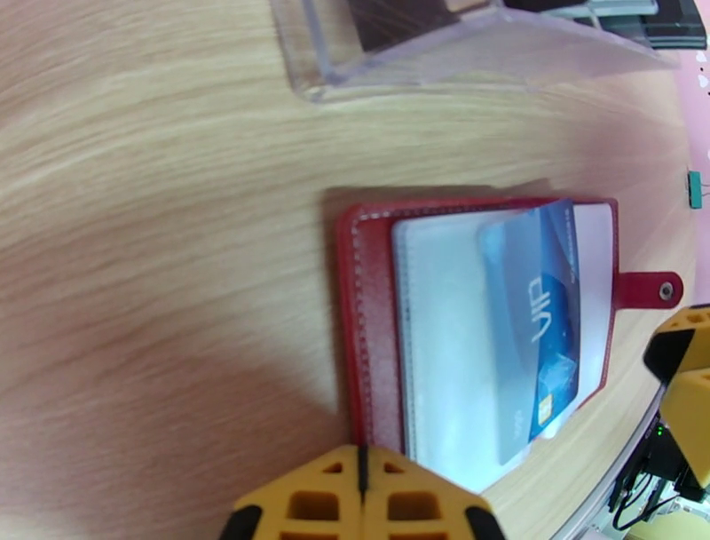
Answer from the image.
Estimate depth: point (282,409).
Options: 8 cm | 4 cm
8 cm
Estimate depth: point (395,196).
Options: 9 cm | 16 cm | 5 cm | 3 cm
9 cm
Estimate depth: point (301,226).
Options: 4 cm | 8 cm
8 cm
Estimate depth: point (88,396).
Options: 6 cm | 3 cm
6 cm
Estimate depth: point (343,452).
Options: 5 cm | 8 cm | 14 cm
8 cm
